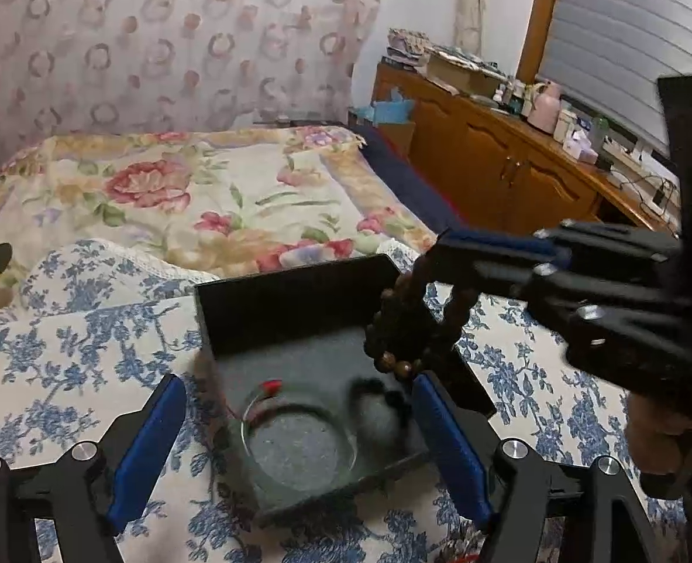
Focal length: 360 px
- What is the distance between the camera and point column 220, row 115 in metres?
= 1.77
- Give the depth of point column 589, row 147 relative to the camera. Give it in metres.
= 1.17
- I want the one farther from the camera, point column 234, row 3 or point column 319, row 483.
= point column 234, row 3
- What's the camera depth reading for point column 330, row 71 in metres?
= 1.83
